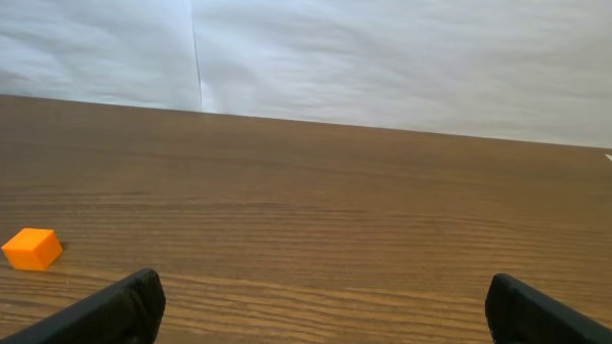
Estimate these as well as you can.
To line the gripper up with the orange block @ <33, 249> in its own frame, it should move 25.3 cm to the left and 10.9 cm down.
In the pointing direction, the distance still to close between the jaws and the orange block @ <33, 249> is 14.9 cm.
